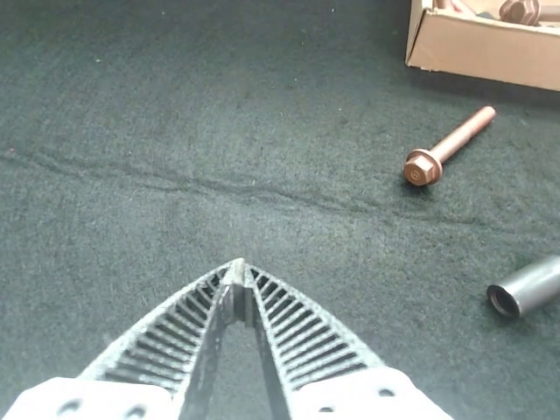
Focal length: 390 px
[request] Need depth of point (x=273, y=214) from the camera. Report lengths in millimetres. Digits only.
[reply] 263
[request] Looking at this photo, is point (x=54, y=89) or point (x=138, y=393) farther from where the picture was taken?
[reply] point (x=54, y=89)
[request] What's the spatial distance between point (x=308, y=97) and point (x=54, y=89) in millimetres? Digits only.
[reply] 218
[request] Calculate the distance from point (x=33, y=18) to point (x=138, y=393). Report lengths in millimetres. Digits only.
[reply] 469
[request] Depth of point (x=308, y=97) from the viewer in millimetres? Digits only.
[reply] 324
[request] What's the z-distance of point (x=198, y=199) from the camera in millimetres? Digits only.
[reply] 269
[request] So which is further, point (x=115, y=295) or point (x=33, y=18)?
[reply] point (x=33, y=18)
